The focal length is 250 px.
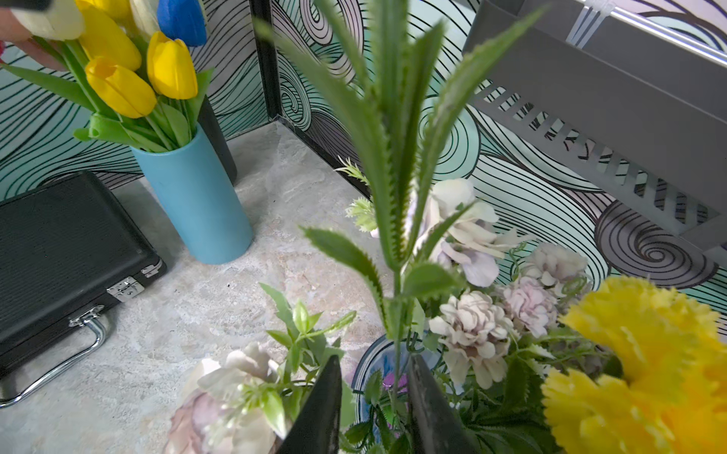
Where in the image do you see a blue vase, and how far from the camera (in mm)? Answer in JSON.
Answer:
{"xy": [192, 197], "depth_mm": 324}

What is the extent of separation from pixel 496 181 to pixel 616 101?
10.33 inches

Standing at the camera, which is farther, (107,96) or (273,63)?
(273,63)

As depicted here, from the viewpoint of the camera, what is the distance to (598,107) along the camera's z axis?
162 mm

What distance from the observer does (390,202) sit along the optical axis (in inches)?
2.58

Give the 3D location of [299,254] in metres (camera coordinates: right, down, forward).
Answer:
(-0.132, 0.051, 0.477)

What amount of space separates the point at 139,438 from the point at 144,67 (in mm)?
385

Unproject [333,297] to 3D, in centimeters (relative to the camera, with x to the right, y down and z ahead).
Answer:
(-6.4, 11.9, 44.6)

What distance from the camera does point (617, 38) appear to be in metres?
0.221

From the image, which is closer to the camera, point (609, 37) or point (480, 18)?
point (480, 18)

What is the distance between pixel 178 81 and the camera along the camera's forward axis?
0.697 ft

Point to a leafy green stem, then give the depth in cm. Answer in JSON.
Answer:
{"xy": [392, 197], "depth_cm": 6.5}

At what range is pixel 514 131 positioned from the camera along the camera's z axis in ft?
1.137

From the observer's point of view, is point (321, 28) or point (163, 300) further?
point (321, 28)

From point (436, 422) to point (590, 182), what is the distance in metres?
0.389

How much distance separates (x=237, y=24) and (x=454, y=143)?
1.606 feet

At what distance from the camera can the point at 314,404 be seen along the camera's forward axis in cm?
7.0

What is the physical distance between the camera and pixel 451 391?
5.15 inches

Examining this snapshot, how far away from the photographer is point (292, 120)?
688 mm
